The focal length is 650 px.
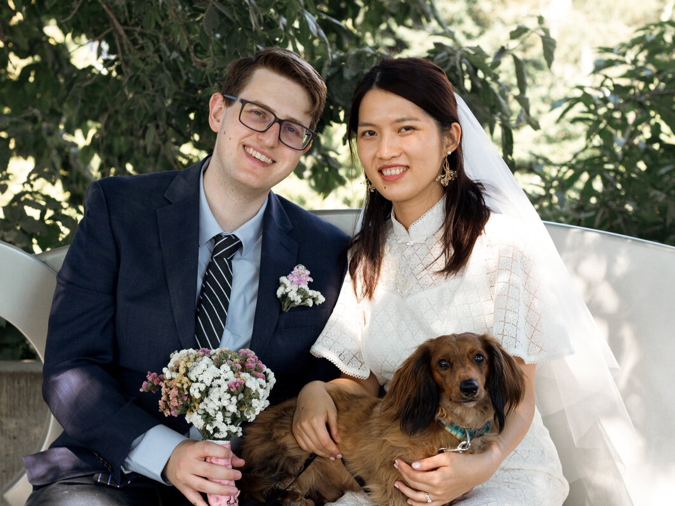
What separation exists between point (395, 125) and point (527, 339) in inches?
35.5

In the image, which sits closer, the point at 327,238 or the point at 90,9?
the point at 327,238

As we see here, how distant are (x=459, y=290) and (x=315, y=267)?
2.18ft

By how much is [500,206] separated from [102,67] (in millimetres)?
2789

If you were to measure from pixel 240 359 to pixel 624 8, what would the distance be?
708 inches

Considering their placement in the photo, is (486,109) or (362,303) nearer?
(362,303)

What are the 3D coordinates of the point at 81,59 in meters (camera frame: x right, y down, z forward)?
(-2.41, -1.83, 6.08)

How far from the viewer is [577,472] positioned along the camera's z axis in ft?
8.92

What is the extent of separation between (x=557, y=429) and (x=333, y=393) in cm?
106

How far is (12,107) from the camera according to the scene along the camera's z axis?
405 cm

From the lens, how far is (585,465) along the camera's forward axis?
2.69 m

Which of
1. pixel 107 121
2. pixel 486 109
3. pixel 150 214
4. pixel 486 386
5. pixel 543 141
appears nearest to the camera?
pixel 486 386

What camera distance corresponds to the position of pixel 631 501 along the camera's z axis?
8.54 ft

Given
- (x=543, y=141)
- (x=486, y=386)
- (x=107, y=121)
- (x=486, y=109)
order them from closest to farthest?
1. (x=486, y=386)
2. (x=486, y=109)
3. (x=107, y=121)
4. (x=543, y=141)

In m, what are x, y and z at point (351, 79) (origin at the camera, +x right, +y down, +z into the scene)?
(0.07, -0.89, 3.33)

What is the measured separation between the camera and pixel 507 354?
211 centimetres

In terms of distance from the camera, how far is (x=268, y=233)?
2.67 metres

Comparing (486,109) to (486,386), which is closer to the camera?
(486,386)

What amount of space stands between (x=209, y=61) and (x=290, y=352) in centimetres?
161

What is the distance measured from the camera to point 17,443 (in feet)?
12.7

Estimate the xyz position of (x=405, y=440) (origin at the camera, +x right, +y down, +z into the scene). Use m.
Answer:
(0.22, 0.62, 2.13)

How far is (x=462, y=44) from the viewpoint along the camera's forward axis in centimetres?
353

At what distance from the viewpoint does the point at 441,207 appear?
255 cm
